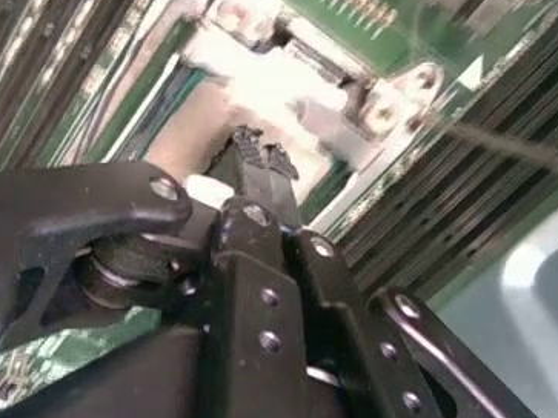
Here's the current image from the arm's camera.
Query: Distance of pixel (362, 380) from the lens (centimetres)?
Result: 8.9 centimetres
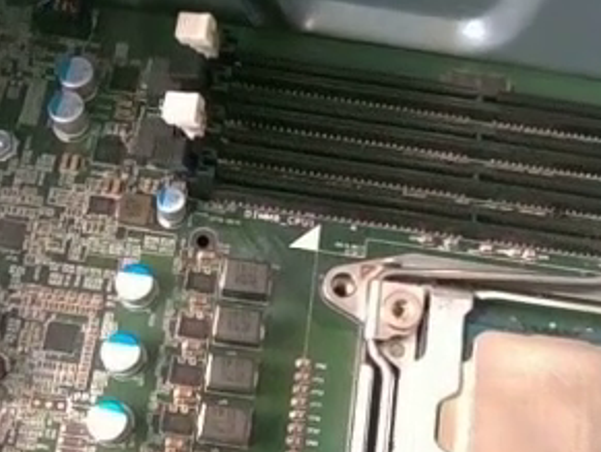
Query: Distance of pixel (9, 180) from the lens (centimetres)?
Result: 18.4 centimetres
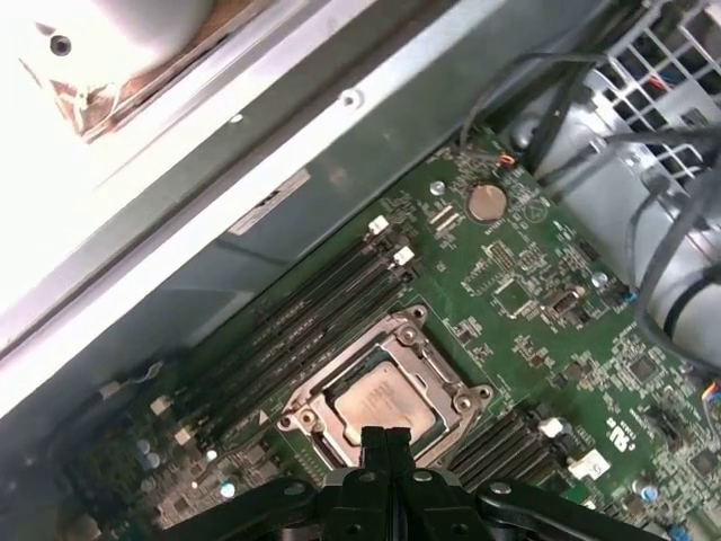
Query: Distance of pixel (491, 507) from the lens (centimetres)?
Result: 10.4 centimetres
